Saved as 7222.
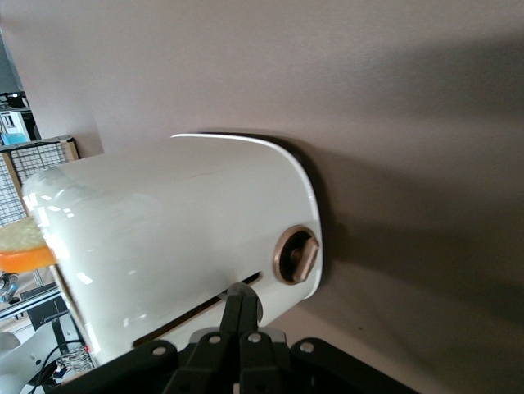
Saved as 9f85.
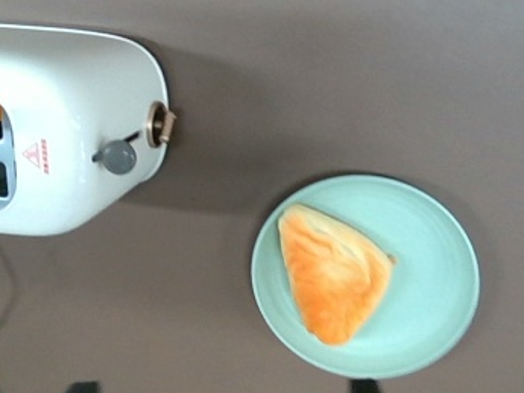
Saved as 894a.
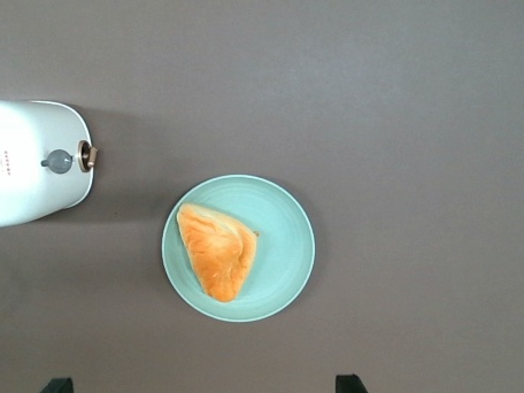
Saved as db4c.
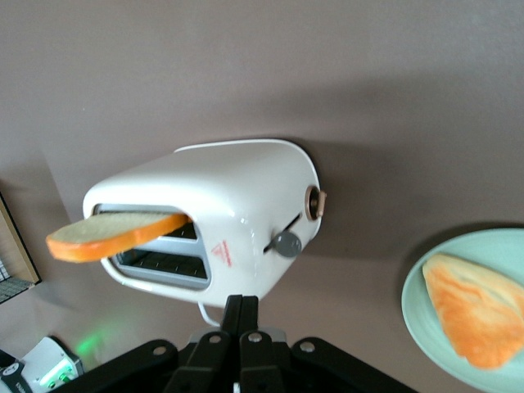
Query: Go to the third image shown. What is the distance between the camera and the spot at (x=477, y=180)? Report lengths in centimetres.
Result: 58.7 cm or so.
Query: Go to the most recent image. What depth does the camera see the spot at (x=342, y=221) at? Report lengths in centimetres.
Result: 37.8 cm.
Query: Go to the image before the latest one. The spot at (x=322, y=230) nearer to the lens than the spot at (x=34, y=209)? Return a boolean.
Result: false
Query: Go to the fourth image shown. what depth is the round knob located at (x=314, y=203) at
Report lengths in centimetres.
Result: 33.6 cm.
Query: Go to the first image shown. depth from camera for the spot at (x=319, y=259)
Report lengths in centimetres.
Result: Somewhere near 22.1 cm.
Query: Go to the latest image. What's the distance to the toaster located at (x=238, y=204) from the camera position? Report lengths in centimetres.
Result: It's roughly 24.9 cm from the lens.
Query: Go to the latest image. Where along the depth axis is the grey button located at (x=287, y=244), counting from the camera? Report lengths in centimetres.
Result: Somewhere near 25.2 cm.
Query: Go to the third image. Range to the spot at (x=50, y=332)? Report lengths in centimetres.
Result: It's about 60.5 cm away.
